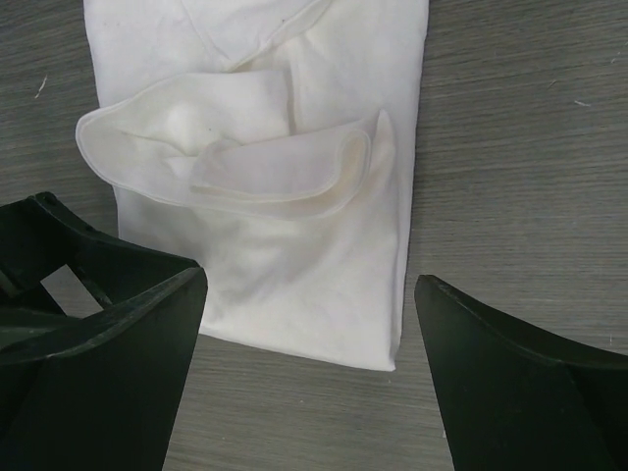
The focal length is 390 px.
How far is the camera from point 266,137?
0.798 feet

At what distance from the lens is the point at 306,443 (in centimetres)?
31.8

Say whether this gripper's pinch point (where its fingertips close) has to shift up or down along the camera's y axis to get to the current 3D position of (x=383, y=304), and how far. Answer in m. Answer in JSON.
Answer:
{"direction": "down", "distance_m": 0.025}

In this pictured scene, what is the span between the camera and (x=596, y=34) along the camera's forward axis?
7.93 inches

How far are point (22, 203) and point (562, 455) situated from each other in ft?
0.971

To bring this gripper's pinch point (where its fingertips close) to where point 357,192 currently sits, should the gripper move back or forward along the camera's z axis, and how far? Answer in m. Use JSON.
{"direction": "forward", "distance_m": 0.079}

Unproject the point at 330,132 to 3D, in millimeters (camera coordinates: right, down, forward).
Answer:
(9, -62, 232)

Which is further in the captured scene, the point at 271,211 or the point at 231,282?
the point at 231,282

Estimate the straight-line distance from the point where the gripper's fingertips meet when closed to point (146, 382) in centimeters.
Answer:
6.8

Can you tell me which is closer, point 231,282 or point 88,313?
point 231,282

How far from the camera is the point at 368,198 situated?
229 mm

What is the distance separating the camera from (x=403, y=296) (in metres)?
0.249

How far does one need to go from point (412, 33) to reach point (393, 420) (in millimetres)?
265

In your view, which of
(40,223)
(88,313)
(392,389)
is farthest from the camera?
(88,313)

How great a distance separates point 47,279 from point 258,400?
23.4 centimetres

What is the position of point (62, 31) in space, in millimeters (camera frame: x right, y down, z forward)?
(-198, -159, 297)

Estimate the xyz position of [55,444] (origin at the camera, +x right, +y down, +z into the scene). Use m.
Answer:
(-0.047, 0.038, 0.068)

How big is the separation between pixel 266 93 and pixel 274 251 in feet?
0.326

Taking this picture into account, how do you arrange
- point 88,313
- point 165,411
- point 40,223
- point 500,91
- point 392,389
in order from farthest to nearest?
1. point 88,313
2. point 392,389
3. point 40,223
4. point 500,91
5. point 165,411

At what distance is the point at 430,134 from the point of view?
0.236m

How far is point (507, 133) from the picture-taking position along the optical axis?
0.734 ft

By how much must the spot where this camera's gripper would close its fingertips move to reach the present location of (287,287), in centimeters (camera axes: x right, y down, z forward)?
(-1.5, 1.6, 10.0)

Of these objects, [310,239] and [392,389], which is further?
[392,389]

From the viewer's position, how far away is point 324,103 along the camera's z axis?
23.7 cm

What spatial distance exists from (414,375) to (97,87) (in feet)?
1.020

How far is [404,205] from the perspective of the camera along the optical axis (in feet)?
0.772

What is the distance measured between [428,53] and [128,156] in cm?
19.8
